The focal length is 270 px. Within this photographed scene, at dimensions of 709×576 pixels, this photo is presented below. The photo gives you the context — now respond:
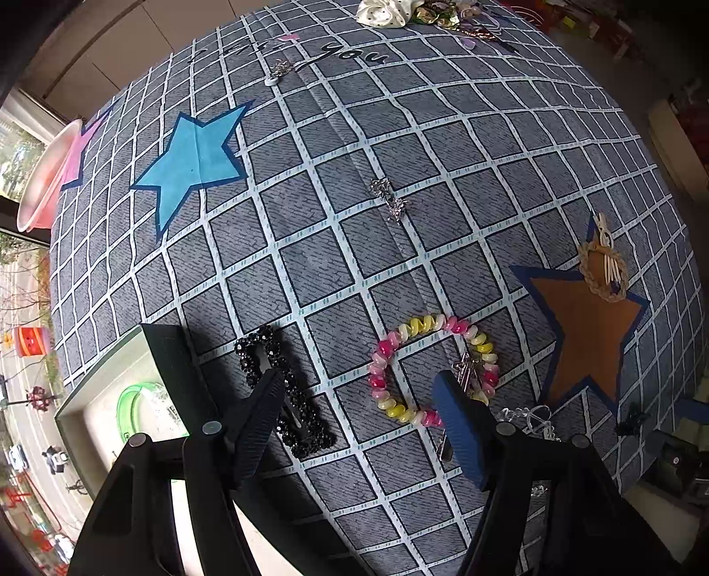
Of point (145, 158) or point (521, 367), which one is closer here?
point (521, 367)

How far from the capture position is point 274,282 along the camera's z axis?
158 millimetres

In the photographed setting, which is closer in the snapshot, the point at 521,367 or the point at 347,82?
the point at 521,367

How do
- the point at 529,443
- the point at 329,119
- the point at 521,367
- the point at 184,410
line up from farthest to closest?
the point at 329,119, the point at 521,367, the point at 184,410, the point at 529,443

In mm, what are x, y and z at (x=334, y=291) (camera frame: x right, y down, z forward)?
(-13, -6, 156)

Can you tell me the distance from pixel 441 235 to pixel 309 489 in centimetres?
18.1

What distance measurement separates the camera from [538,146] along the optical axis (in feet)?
0.519

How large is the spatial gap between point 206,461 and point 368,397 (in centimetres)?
10.5

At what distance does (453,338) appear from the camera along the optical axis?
15.0 cm

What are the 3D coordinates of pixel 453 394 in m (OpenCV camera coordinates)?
(0.034, 0.032, 0.089)

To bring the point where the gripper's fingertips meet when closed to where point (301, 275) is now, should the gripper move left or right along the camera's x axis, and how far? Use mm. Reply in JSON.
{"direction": "left", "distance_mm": 33}

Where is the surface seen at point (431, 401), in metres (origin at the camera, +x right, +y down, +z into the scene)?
(0.043, 0.057, 0.147)

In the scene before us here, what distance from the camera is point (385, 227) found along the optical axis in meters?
0.157

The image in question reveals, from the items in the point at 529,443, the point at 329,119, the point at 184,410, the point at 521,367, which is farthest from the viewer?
the point at 329,119

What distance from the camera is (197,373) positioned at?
0.154 m

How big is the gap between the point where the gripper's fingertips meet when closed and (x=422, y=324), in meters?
0.048

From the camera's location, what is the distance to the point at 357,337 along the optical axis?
153 mm

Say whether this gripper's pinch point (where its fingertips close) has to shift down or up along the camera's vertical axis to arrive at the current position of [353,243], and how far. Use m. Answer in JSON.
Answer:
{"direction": "up", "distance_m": 0.069}

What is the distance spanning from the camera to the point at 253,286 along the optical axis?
6.24 inches

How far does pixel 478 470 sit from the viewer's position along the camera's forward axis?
0.198 feet

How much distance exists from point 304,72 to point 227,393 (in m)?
0.264

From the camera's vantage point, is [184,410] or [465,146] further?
[465,146]

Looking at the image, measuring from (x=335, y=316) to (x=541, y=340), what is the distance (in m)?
0.132

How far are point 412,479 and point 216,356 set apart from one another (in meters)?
0.146

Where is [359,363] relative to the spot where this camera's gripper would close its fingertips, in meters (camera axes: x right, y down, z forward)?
(0.001, 0.000, 0.021)

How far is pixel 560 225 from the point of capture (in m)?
0.152

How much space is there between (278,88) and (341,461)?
0.948ft
